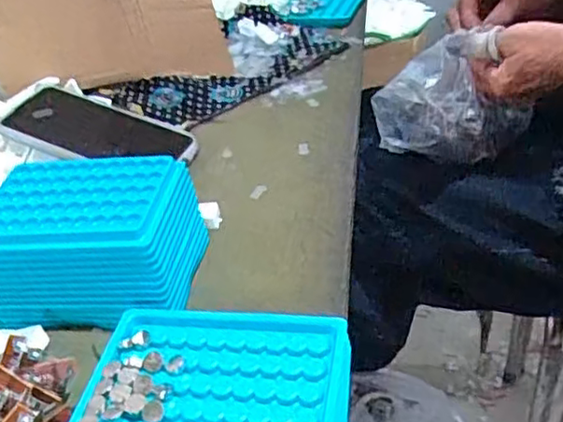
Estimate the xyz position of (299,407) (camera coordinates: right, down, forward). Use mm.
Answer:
(9, 98, 326)

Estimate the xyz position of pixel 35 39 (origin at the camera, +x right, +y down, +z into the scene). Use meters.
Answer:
(-0.239, -0.166, 0.631)

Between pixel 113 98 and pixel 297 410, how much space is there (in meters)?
0.41

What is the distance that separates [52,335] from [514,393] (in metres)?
0.96

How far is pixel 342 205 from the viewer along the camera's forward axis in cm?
49.6

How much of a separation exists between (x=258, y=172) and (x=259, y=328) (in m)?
0.21

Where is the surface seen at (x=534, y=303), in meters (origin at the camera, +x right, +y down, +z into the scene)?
(0.276, 0.101, 0.722)

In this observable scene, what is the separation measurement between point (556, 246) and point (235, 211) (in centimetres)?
31.2

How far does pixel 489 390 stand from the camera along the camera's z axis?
3.877 ft

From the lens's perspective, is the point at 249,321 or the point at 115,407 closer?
the point at 115,407

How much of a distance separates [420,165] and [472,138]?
56 millimetres

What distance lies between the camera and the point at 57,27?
24.49 inches

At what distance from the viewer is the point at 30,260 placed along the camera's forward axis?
0.41m

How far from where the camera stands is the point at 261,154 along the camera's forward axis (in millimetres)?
568

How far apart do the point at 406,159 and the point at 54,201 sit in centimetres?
36.0

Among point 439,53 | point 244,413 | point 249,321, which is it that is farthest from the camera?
point 439,53

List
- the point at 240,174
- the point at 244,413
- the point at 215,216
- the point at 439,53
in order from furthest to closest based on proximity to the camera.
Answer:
the point at 439,53
the point at 240,174
the point at 215,216
the point at 244,413

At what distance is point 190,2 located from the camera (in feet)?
1.86

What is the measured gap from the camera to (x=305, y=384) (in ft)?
1.11

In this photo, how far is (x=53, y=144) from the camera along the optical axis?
562mm

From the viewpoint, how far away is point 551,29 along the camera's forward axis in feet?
1.84

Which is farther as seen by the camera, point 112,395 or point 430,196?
point 430,196
